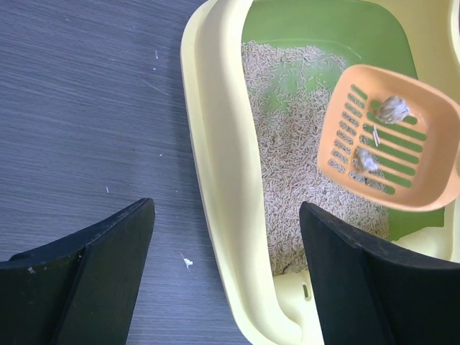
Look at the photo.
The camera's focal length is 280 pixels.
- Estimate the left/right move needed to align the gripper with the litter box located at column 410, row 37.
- It's 19.3 centimetres to the right.
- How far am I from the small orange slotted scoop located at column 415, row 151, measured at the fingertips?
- Close to 17.9 centimetres.
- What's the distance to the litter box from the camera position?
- About 29.6 centimetres.
